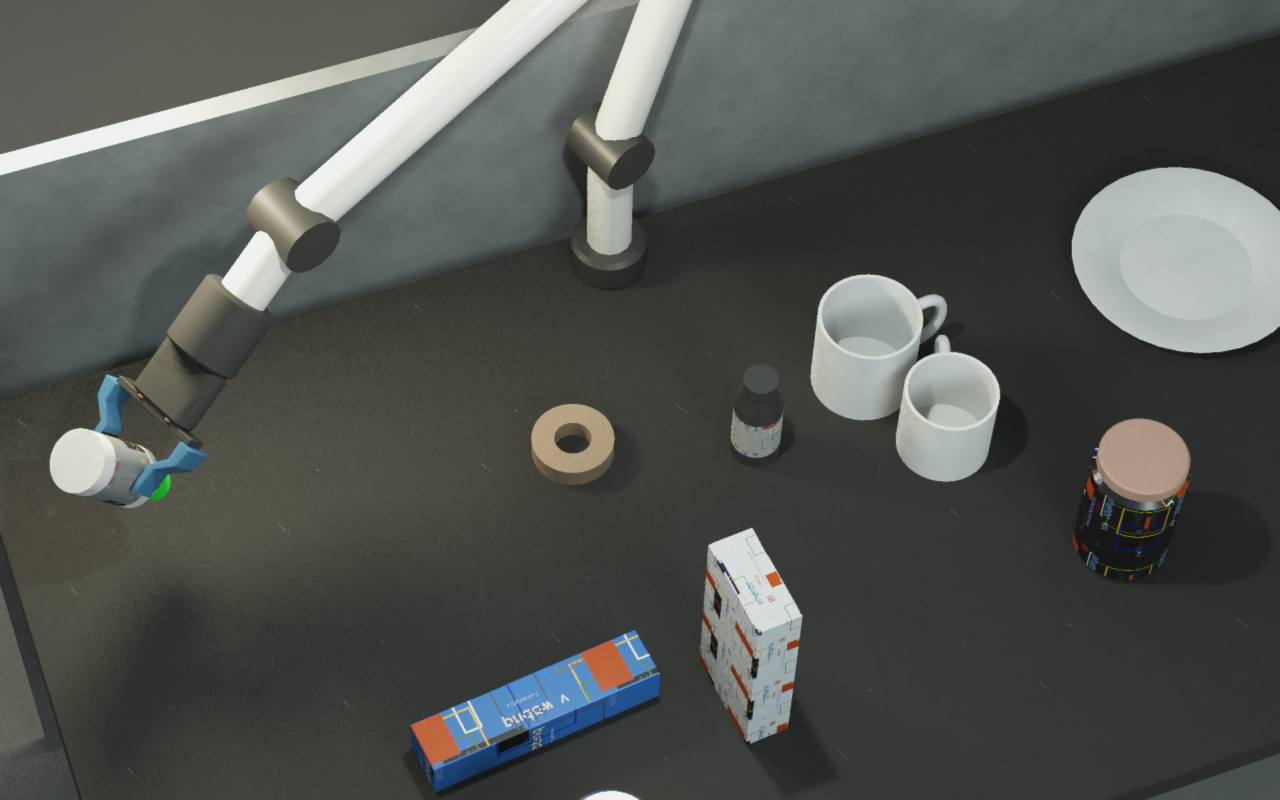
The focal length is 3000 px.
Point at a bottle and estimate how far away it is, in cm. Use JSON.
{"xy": [757, 417], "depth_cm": 251.2}
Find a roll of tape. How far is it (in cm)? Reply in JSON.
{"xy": [569, 463], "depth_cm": 254.7}
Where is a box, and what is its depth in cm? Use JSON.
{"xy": [749, 635], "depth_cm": 229.5}
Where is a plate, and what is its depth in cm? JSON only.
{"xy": [1182, 259], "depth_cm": 270.5}
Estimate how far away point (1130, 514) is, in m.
2.43
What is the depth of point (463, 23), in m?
3.71
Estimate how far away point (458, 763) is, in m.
2.37
